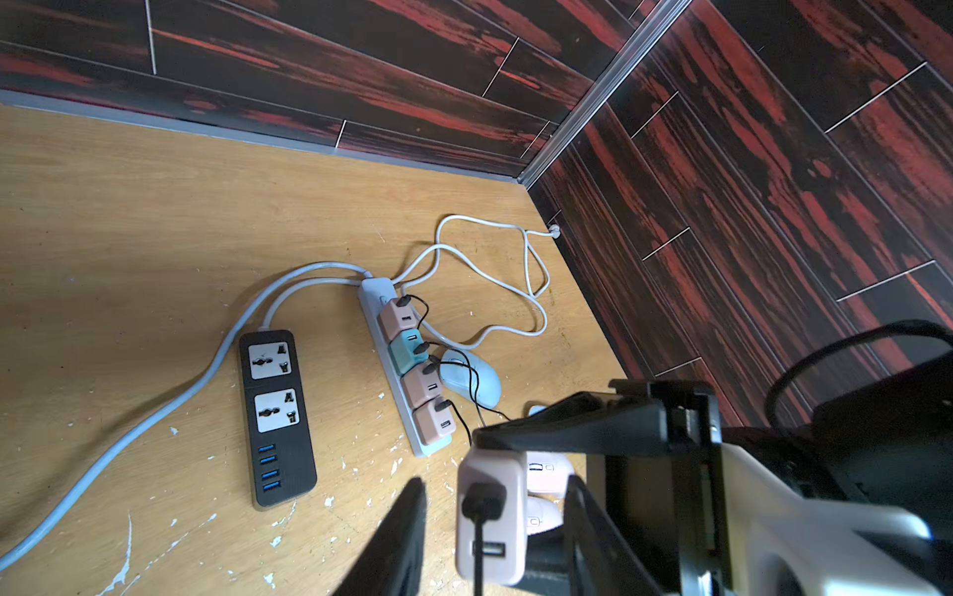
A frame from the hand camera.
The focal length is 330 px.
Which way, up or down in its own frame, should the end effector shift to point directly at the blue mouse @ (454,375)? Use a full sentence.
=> For pointing at the blue mouse @ (454,375), the required vertical shift in the gripper's own frame is down.
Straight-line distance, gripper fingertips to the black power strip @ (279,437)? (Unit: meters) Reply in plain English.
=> Straight-line range from the fingertips to the black power strip @ (279,437): 0.310 meters.
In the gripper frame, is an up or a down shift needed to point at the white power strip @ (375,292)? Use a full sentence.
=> In the gripper's own frame, the vertical direction toward the white power strip @ (375,292) is down.
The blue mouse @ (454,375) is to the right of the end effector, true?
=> No
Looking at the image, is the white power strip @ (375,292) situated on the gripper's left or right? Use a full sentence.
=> Relative to my fingers, the white power strip @ (375,292) is on my left.
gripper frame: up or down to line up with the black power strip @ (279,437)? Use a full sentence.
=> In the gripper's frame, the vertical direction toward the black power strip @ (279,437) is down.
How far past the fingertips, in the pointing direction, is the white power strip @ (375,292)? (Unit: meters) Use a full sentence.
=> The forward offset of the white power strip @ (375,292) from the gripper's fingertips along the gripper's axis is 0.352 meters.
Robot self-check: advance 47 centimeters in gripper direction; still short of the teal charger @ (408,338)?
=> No
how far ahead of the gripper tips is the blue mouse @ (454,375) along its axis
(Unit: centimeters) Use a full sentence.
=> The remaining forward travel before the fingers are even with the blue mouse @ (454,375) is 31.1 centimeters.
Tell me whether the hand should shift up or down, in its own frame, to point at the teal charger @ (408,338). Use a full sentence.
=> In the tool frame, the vertical direction toward the teal charger @ (408,338) is down.
